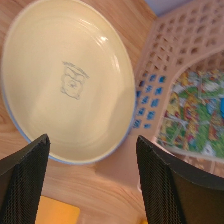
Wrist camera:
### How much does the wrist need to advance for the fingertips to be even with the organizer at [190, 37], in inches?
7.9 inches

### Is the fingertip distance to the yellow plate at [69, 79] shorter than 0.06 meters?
no

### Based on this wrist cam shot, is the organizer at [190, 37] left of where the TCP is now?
no

